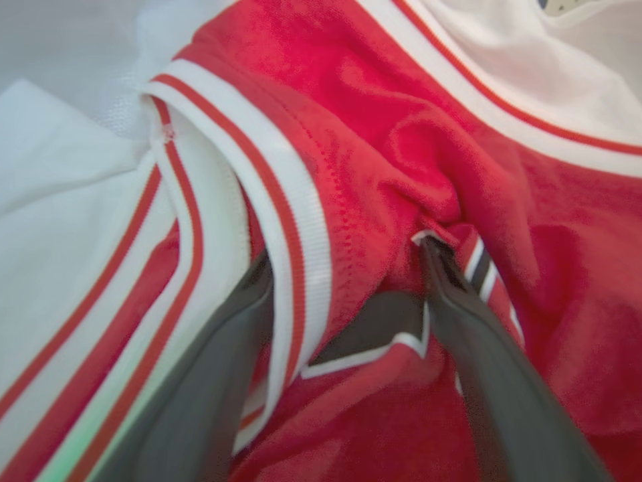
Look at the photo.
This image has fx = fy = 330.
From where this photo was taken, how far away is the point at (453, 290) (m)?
0.084 m
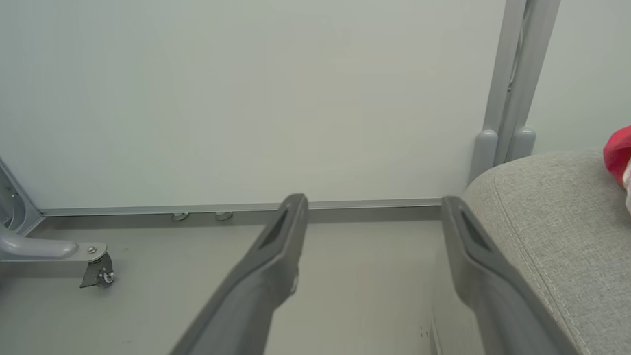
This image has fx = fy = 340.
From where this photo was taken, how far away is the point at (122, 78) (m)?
0.570 m
